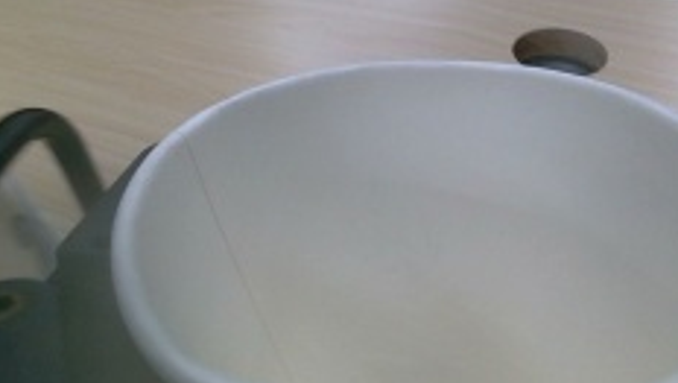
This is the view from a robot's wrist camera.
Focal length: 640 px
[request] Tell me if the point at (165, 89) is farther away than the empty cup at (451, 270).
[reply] Yes.
